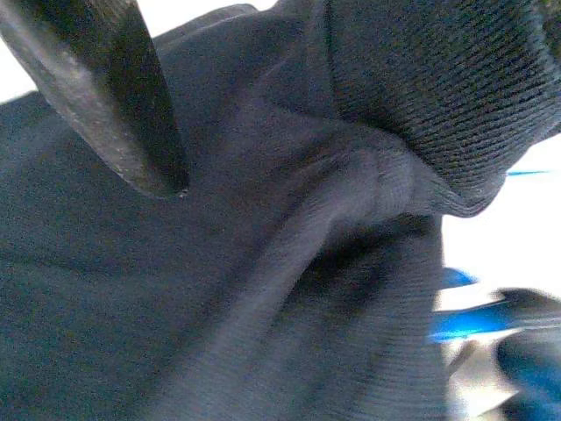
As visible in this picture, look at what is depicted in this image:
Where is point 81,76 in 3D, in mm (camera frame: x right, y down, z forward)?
(-32, -23, 56)

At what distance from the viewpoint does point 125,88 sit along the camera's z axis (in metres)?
0.062

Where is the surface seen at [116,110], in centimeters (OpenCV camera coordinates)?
(-2.9, -1.9, 6.2)

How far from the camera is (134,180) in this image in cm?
8.0

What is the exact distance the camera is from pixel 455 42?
0.070 metres

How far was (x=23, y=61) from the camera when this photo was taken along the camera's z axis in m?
0.057

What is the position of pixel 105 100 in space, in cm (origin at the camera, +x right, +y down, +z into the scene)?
(-3.0, -2.0, 5.9)

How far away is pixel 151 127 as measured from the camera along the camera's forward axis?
0.236 ft

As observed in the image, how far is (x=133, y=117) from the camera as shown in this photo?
66 mm

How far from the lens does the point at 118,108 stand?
0.203 feet

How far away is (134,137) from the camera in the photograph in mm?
68

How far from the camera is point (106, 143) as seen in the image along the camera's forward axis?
0.067 m
